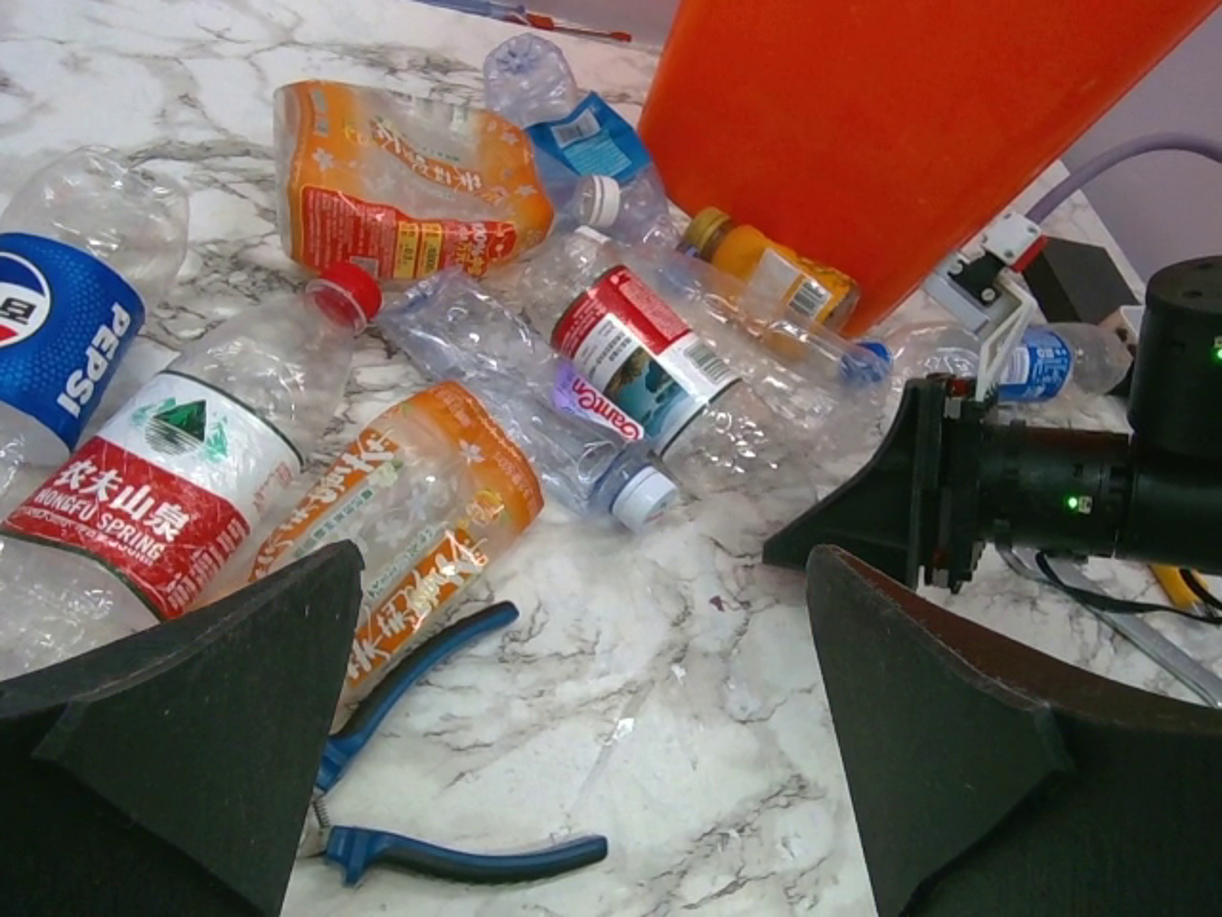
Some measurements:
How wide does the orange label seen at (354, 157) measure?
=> About 14 cm
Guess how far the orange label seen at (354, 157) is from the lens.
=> About 38 cm
